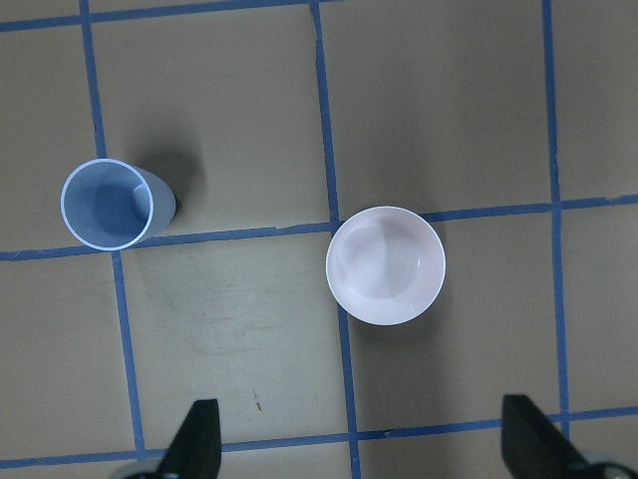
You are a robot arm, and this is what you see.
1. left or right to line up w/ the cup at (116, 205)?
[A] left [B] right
[A]
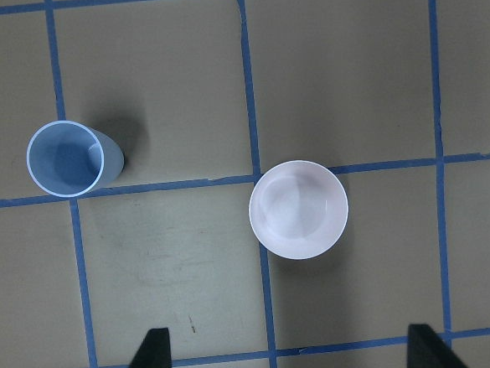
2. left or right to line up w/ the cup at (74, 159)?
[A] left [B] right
[A]
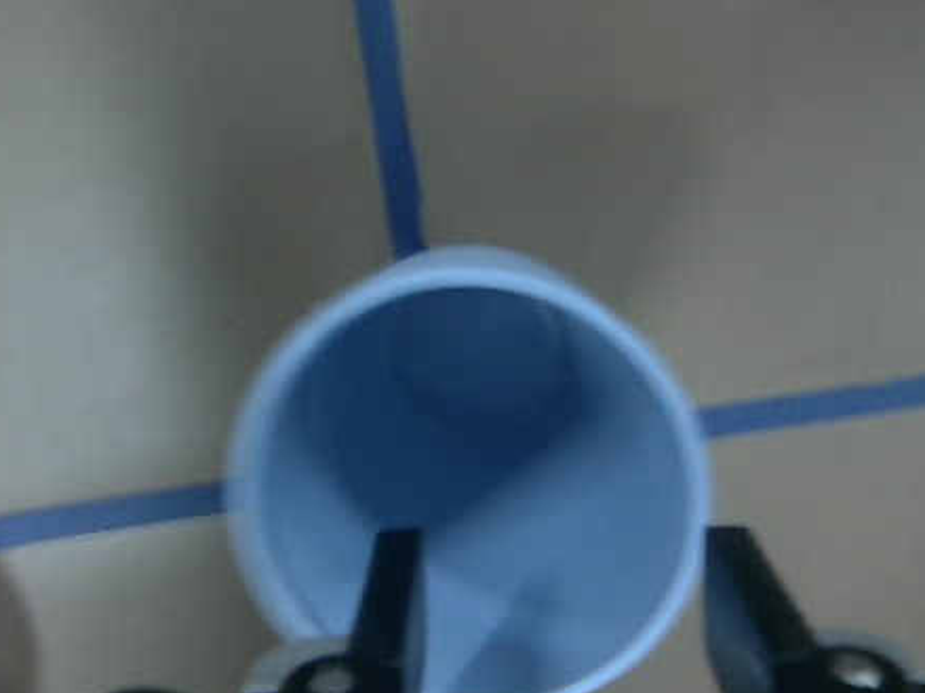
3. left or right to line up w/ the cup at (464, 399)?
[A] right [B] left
[B]
